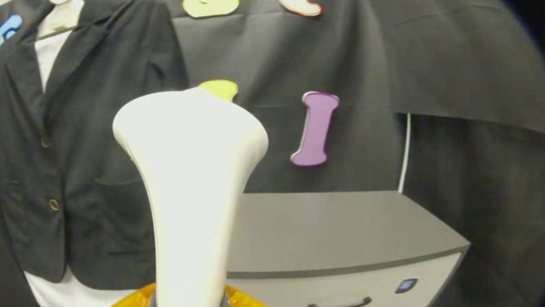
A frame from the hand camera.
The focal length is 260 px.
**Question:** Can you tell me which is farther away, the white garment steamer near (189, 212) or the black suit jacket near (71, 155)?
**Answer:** The black suit jacket.

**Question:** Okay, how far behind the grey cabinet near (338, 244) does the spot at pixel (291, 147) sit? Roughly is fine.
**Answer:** 532 mm.

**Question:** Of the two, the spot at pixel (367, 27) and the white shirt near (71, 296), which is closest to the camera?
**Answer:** The white shirt near (71, 296).

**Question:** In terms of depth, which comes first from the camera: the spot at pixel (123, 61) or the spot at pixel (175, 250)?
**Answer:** The spot at pixel (175, 250).

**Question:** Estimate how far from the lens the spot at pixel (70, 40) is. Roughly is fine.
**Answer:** 305 mm.

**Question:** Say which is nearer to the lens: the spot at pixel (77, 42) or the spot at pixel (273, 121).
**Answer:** The spot at pixel (77, 42).

